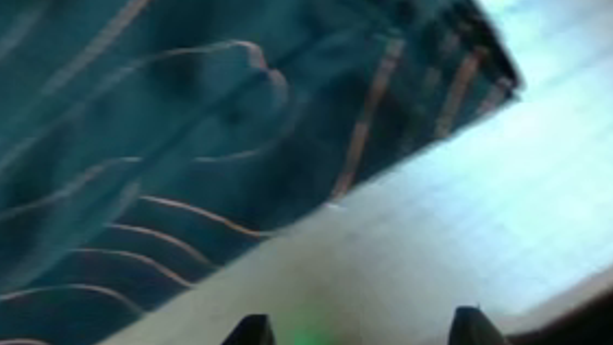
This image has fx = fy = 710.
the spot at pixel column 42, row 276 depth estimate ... 18 centimetres
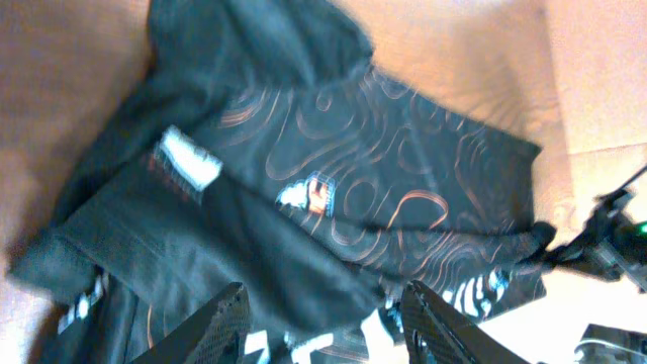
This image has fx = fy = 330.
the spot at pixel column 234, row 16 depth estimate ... 23 centimetres
